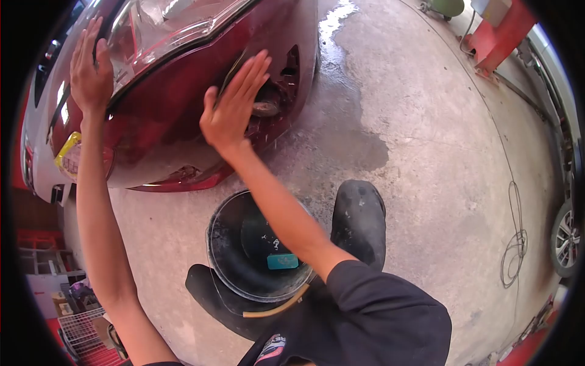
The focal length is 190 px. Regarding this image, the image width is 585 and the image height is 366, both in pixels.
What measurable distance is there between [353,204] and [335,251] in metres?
0.189

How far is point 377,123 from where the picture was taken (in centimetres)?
79.0

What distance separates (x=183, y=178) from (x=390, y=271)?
93.7cm

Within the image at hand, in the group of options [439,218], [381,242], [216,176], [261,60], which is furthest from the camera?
[439,218]

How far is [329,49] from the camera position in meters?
0.866

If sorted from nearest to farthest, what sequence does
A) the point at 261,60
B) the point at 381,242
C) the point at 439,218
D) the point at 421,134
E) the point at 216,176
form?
1. the point at 261,60
2. the point at 381,242
3. the point at 216,176
4. the point at 439,218
5. the point at 421,134

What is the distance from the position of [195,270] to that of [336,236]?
16.70 inches

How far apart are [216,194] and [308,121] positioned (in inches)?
21.68

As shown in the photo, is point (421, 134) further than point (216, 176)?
Yes

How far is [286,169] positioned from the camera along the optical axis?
32.45 inches

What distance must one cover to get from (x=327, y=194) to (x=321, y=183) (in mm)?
54

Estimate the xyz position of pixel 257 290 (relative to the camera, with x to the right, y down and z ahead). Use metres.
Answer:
(-0.116, 0.298, 0.472)

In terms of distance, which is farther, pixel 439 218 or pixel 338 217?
pixel 439 218

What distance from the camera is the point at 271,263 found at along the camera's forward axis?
0.624 metres

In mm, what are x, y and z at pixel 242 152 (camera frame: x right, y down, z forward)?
(-103, -63, 338)

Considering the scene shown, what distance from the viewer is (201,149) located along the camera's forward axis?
0.476 m

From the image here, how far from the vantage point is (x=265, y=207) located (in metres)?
0.360

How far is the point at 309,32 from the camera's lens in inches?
13.43

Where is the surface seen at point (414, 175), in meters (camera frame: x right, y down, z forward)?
(0.529, -0.052, 0.736)

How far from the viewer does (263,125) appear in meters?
0.525

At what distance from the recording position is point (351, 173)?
77.7 cm

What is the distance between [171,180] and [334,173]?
67.9 cm

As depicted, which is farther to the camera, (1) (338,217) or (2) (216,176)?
(2) (216,176)
